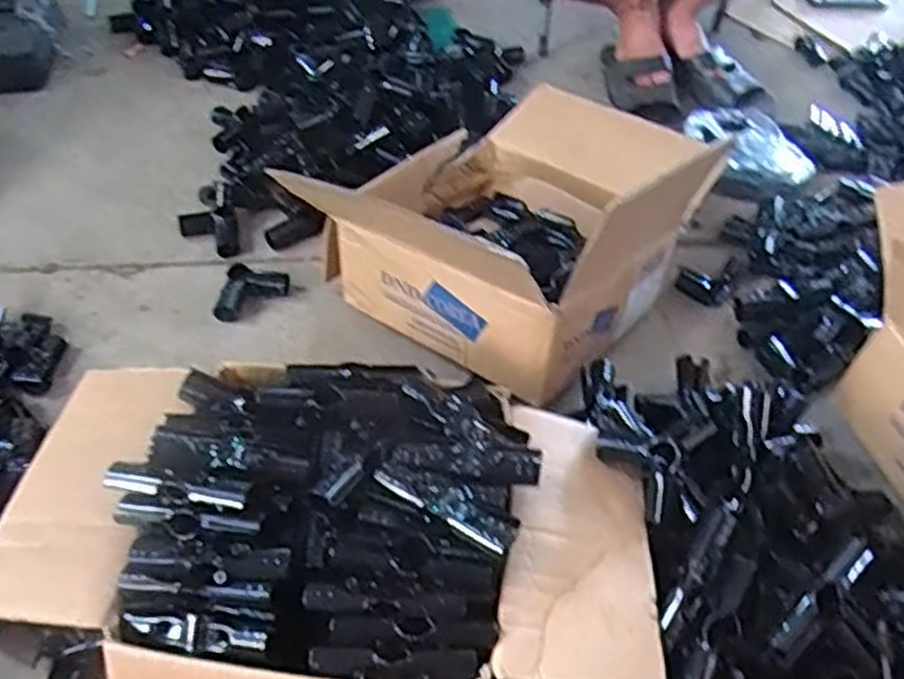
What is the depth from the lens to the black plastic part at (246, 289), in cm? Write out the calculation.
Edges: (220, 292), (289, 291)
Actual size across the view ≈ 9.2 cm
Size in the image = √((289 − 220)² + (292 − 291)²) = 69 px
Focal length ≈ 800 px
Depth = focal length × actual size ÷ size in the image = 800 × 9.2 ÷ 69 = 106.7 cm
